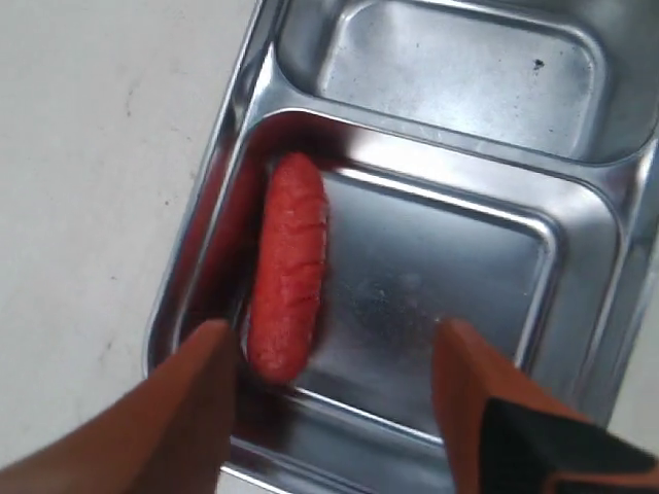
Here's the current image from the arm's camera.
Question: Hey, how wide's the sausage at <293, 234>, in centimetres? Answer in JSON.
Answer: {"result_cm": 2.7}

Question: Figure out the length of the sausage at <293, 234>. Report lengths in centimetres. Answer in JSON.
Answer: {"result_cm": 9.4}

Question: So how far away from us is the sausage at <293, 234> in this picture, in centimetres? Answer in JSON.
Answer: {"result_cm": 20.5}

